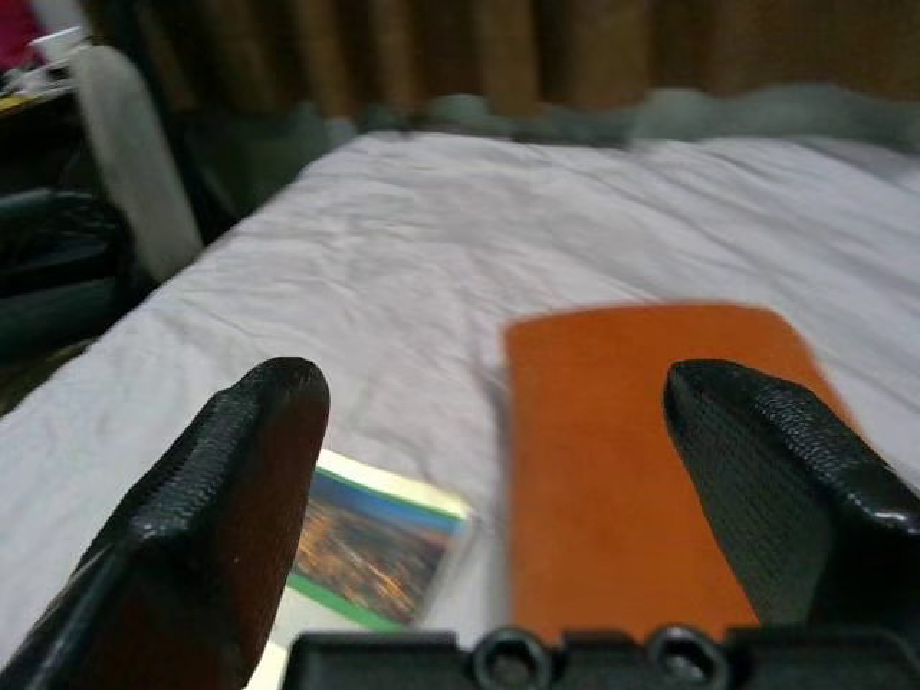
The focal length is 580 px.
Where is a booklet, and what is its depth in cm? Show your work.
Location: (381, 535)
Edges: (351, 619), (400, 476)
Size in the image = √((400 - 351)² + (619 - 476)²) = 151 px
Actual size ≈ 10.8 cm
Distance = focal length · actual size / size in the image = 580 · 10.8 / 151 = 41.5 cm
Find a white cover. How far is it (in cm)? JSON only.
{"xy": [388, 266], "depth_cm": 70.3}
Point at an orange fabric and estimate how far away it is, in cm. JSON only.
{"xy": [614, 549], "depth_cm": 28.3}
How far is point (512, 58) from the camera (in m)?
0.838
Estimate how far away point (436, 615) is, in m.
0.362
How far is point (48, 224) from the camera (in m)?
0.796
